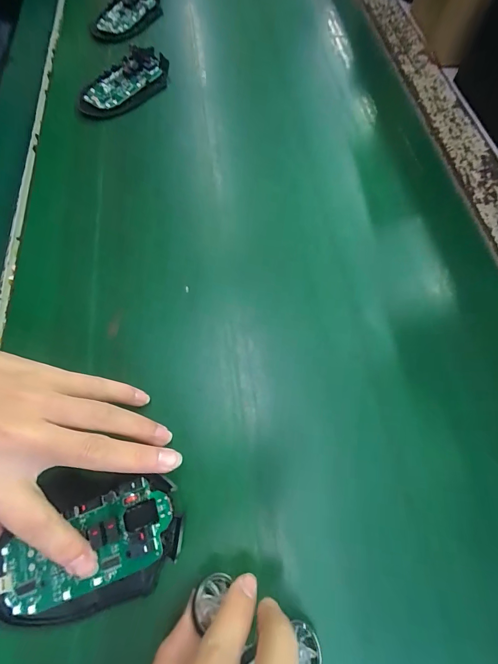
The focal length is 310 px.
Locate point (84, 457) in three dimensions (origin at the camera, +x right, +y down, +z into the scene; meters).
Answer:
(-0.087, 0.066, 0.163)

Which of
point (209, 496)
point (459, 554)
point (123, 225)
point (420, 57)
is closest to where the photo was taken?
point (459, 554)

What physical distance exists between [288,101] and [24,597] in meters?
0.674

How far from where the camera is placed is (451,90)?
354 millimetres

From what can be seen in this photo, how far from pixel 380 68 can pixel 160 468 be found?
1.729ft

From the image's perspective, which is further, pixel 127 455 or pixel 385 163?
pixel 385 163

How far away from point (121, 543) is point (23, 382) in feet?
0.358

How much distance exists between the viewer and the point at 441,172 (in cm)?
30.4

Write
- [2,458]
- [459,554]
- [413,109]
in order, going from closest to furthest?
[2,458], [459,554], [413,109]

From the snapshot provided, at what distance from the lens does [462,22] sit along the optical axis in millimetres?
371

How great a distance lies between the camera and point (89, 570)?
0.565ft

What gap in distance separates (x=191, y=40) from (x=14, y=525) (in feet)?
5.892

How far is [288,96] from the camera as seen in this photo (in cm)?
51.9

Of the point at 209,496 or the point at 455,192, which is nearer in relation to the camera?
the point at 455,192

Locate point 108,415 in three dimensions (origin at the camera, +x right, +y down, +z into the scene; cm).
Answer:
(-8.1, 4.8, 17.7)

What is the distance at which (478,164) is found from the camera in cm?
30.5

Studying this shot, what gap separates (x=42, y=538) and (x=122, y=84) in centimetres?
46.6

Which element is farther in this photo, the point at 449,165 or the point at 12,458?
the point at 449,165

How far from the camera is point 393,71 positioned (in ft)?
1.260

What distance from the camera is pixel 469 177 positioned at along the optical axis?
0.298 metres

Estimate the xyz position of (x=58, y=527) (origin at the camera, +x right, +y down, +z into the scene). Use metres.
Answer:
(-0.102, 0.104, 0.165)

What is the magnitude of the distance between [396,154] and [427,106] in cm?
7.0

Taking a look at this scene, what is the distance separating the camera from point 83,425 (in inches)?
6.80
